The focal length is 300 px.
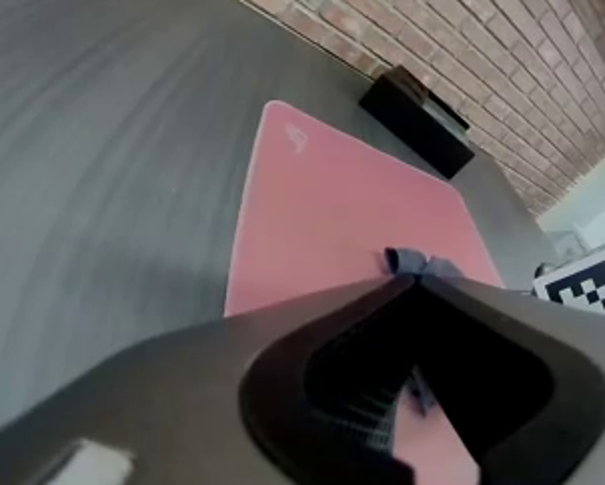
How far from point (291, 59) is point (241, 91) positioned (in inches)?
7.53

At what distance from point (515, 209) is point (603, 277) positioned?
633mm

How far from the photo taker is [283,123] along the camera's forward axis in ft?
1.245

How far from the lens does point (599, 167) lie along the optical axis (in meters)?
0.905

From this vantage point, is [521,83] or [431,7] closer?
[431,7]

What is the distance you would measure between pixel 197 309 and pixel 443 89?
764 mm

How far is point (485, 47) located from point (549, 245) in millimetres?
582

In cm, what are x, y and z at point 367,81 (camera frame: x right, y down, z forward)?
(14.0, -38.2, 64.8)

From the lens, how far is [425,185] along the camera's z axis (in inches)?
19.19

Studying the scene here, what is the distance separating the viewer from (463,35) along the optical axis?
53.7 centimetres

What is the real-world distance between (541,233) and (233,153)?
79.7 cm

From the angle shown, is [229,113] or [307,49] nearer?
[229,113]

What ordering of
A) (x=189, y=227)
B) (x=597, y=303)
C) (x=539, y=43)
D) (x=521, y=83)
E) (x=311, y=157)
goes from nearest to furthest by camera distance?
(x=597, y=303), (x=189, y=227), (x=311, y=157), (x=539, y=43), (x=521, y=83)

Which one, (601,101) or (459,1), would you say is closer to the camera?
(459,1)

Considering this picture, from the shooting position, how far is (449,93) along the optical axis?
678mm

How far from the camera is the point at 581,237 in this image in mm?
957

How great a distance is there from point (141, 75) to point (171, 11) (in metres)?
0.178

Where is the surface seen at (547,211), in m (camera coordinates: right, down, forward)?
(1.140, -0.069, 1.145)

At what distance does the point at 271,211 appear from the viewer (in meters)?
0.301

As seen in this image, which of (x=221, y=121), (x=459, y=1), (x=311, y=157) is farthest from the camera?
(x=459, y=1)

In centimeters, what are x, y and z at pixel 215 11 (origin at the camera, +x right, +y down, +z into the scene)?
(-18.3, -37.8, 44.6)

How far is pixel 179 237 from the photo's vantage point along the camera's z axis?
9.57 inches

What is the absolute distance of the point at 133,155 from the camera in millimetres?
252
